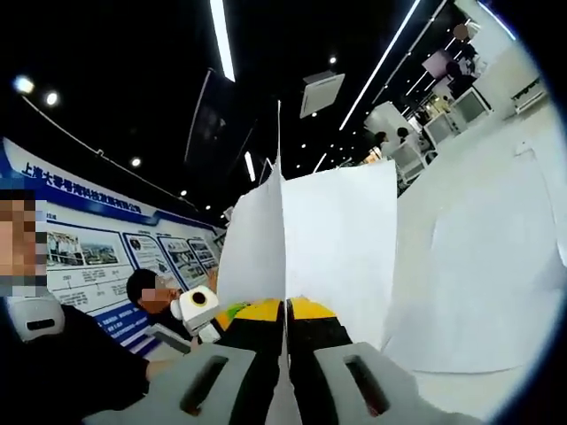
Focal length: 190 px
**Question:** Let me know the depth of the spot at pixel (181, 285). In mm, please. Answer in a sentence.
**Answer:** Relative to the camera, the spot at pixel (181, 285) sits at a depth of 2122 millimeters.

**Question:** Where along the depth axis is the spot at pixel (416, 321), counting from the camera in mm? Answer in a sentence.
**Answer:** The spot at pixel (416, 321) sits 111 millimeters from the camera.

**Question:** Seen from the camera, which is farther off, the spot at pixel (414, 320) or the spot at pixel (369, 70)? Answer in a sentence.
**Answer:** Of the spot at pixel (414, 320) and the spot at pixel (369, 70), the one sitting further away is the spot at pixel (369, 70).

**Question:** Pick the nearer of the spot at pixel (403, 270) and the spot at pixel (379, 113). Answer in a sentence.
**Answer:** Looking at the spot at pixel (403, 270) and the spot at pixel (379, 113), the camera sits closer to the spot at pixel (403, 270).

